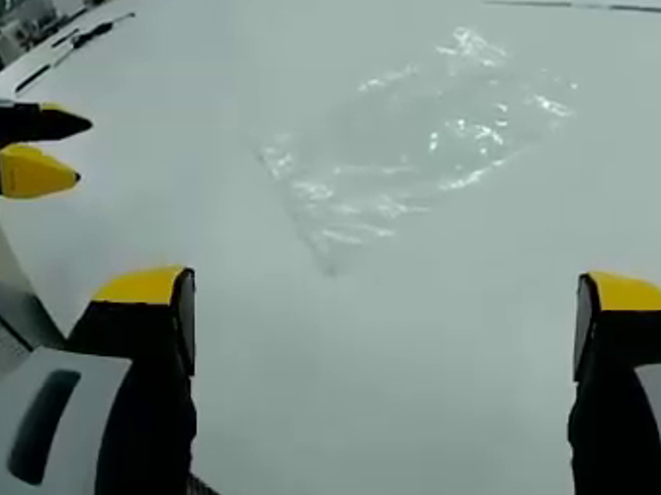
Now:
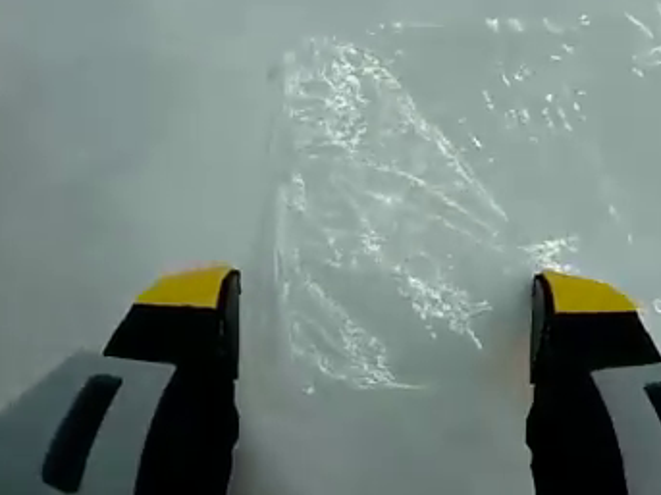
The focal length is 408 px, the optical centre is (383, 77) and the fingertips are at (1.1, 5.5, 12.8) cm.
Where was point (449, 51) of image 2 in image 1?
[345, 112]
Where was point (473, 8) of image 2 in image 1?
[349, 85]
